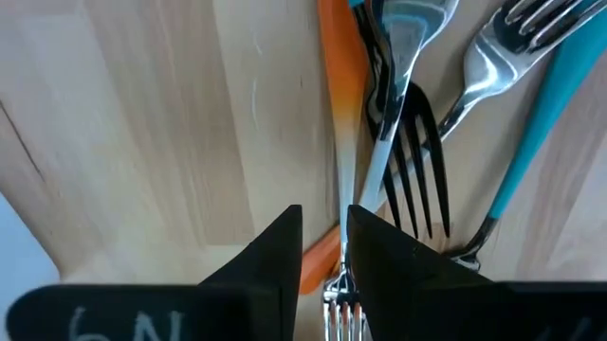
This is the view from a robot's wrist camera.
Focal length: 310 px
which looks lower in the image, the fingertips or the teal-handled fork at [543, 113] the fingertips
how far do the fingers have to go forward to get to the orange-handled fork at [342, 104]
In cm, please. around 1.3 centimeters
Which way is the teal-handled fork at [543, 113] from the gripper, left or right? right
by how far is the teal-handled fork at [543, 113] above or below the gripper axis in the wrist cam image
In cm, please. 3.7 centimeters up
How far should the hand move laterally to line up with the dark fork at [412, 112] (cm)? 2.7 centimeters to the right
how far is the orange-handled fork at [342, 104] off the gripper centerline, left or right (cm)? 0.4 centimeters to the right
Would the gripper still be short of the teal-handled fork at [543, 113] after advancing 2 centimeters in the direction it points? no
